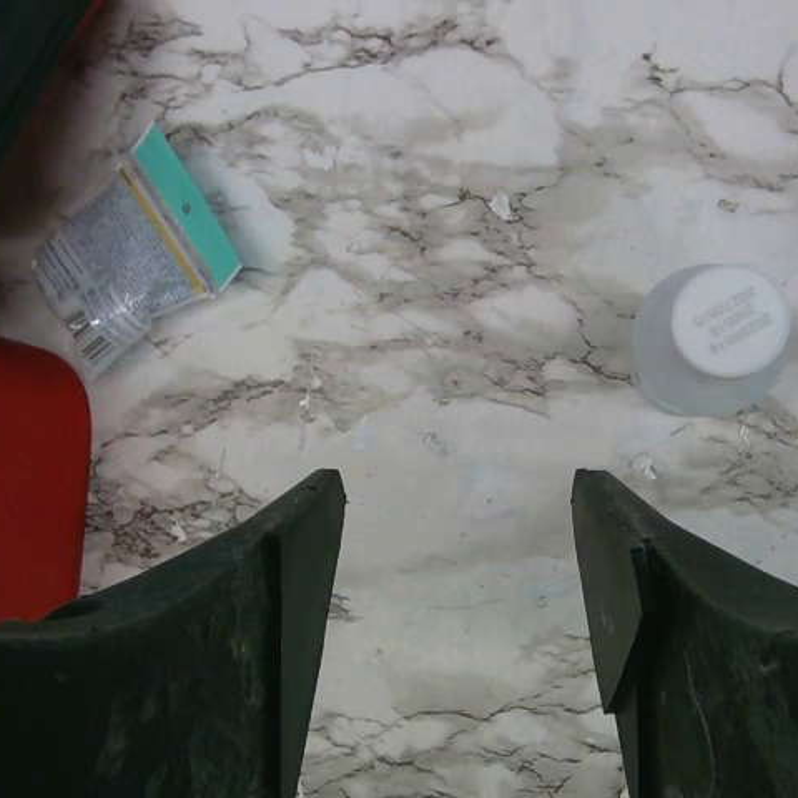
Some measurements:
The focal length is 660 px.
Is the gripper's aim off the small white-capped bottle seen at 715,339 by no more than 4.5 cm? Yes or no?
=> no
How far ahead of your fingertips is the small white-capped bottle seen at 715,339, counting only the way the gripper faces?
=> 33 mm
